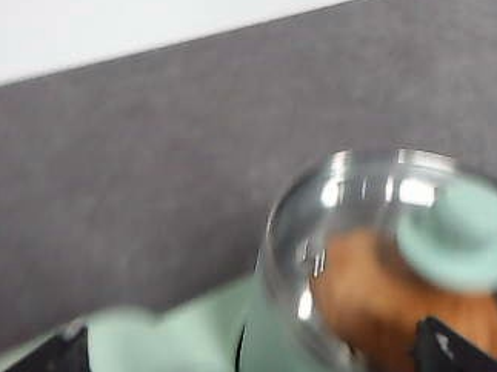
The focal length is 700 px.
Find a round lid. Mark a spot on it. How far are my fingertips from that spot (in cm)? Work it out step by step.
Where the fingertips would meet: at (258, 343), depth ~ 12.3 cm
Round lid: at (454, 240), depth ~ 28.1 cm
Ahead = object depth - fingertip depth = 28.1 - 12.3 = 15.8 cm
Right of the fingertips ~ 8.0 cm
Down from the fingertips ~ -0.4 cm
Total distance = sqrt(ahead**2 + right**2 + down**2) = sqrt(15.8**2 + 8.0**2 + (-0.4)**2) = 17.7 cm
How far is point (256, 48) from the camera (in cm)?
71.2
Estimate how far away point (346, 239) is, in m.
0.324
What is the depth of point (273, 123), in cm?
61.9
